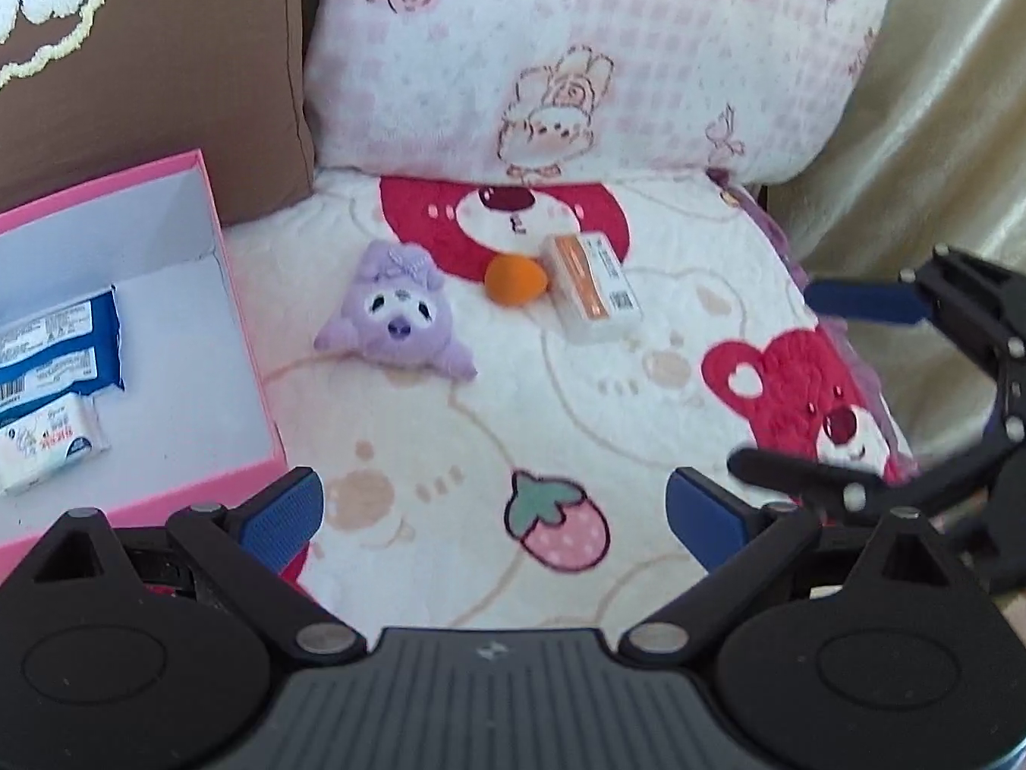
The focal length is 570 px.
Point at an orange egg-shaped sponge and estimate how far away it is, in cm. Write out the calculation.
Location: (514, 279)
Edge pixels: (484, 279), (548, 283)
Span in the image = √((548 − 484)² + (283 − 279)²) = 64 px
Actual span ≈ 5.0 cm
Depth = focal length × actual span ÷ span in the image = 570 × 5.0 ÷ 64 = 44.5 cm
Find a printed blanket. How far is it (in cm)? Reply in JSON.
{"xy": [484, 420], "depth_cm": 39.1}
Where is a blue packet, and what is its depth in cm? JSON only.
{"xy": [55, 347], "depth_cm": 30.5}
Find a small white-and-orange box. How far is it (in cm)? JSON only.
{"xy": [594, 286], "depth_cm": 43.4}
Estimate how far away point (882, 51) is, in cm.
56.9
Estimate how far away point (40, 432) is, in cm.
27.9
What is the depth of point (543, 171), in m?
0.50
